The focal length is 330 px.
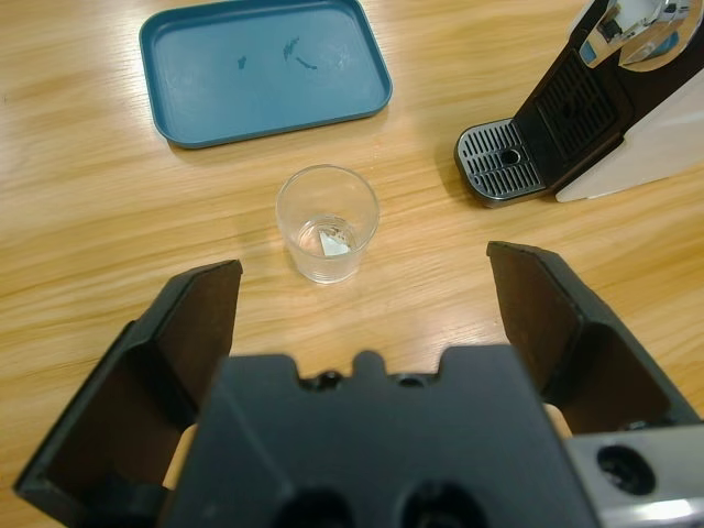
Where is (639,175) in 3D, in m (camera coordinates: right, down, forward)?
(0.284, -0.111, 0.327)

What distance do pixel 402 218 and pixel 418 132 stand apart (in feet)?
0.337

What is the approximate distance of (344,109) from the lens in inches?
13.50

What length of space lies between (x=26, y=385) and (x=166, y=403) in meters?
0.277

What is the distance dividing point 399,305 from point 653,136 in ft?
0.771

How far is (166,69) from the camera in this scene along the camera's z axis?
1.084ft

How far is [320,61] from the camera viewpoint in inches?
13.93

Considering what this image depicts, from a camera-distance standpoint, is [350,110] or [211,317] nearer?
[211,317]

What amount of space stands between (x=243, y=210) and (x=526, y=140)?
284 mm

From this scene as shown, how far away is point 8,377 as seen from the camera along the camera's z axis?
0.250 meters

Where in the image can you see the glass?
[327,224]

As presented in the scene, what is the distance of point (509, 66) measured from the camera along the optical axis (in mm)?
386

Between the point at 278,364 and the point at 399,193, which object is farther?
the point at 399,193

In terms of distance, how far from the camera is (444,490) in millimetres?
41

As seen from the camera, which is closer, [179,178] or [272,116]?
[179,178]

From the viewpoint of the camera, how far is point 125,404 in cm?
7.0

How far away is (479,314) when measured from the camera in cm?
30.8

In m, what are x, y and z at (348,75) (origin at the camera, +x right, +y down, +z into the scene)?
(-0.012, -0.227, 0.354)
